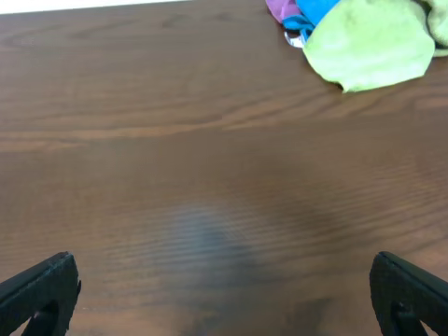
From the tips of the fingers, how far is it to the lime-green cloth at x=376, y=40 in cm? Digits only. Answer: 41.4
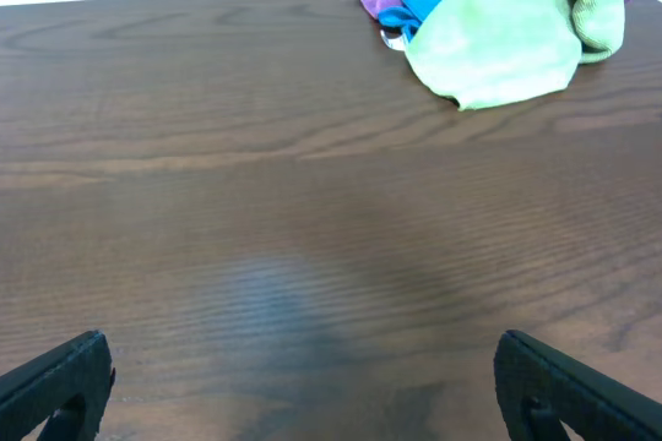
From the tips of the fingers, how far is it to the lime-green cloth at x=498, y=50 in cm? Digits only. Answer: 40.2
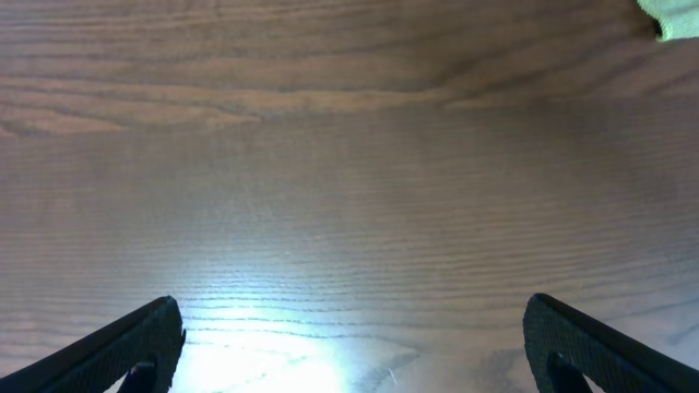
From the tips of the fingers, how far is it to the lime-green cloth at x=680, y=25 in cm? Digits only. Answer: 31.6
